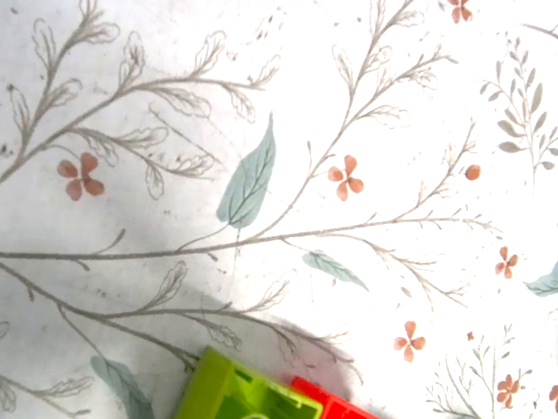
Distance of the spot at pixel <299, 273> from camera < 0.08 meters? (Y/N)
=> N
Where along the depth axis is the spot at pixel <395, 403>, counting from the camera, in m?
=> 0.166
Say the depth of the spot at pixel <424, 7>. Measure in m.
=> 0.175
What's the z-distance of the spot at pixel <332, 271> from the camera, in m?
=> 0.152
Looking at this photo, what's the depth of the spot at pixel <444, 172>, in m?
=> 0.179
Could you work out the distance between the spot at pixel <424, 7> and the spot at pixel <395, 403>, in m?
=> 0.132
